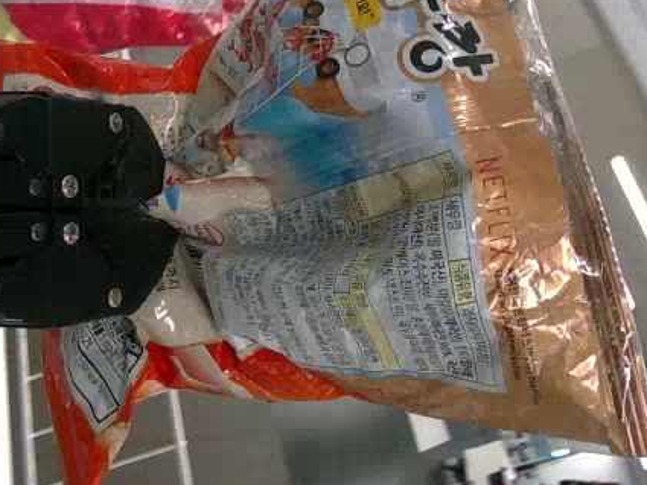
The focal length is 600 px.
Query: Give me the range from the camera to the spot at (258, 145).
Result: About 6.0 inches
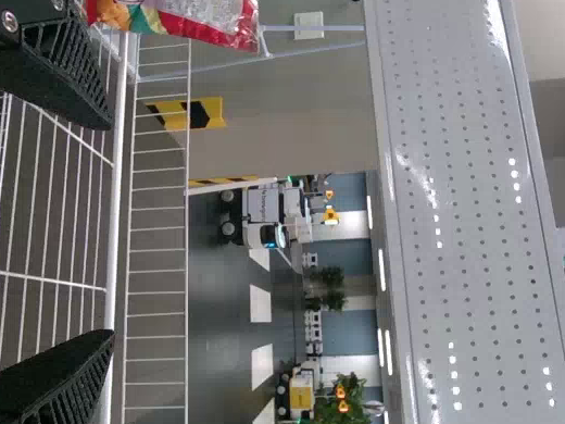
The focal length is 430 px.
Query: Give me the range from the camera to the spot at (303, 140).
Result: About 76.3 inches
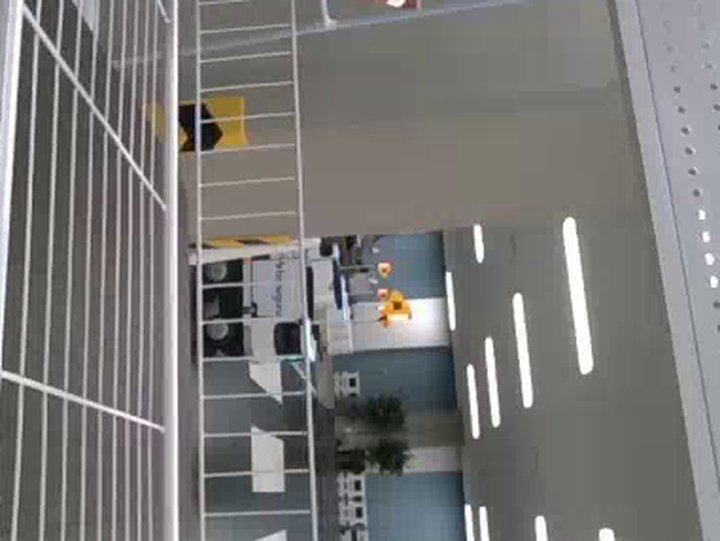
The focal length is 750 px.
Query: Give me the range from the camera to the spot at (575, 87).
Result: About 66.3 inches
